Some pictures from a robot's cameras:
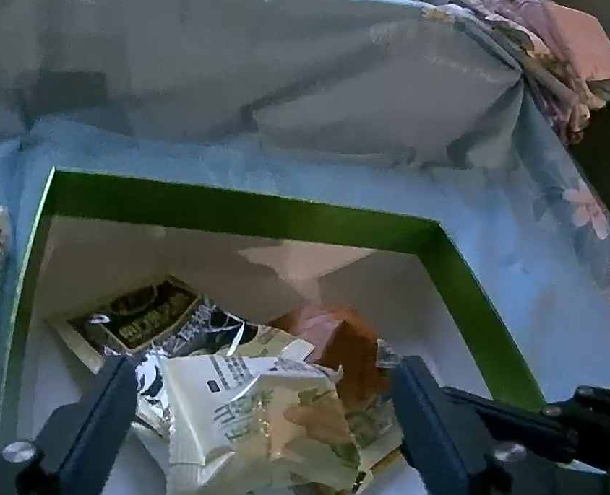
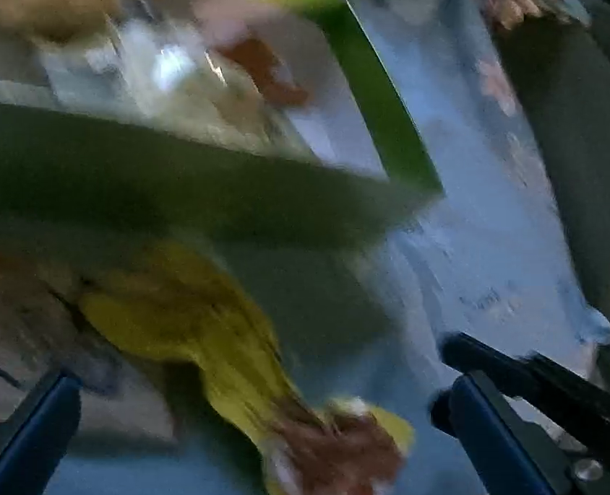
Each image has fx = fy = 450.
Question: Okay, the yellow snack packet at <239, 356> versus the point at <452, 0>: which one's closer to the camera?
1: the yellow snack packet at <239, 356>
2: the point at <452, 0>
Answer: 1

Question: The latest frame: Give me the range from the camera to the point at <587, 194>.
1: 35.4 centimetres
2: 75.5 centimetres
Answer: 2

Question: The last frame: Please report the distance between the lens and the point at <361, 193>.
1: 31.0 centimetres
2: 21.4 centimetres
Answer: 2

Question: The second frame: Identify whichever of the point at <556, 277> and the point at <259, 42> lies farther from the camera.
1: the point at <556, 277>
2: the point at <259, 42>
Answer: 1

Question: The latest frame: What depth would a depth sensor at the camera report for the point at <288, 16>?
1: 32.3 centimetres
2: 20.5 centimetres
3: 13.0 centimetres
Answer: 1

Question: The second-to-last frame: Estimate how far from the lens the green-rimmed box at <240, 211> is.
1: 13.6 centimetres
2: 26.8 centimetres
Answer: 2

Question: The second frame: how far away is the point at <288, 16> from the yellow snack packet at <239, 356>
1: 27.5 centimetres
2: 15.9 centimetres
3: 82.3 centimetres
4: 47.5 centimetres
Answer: 1

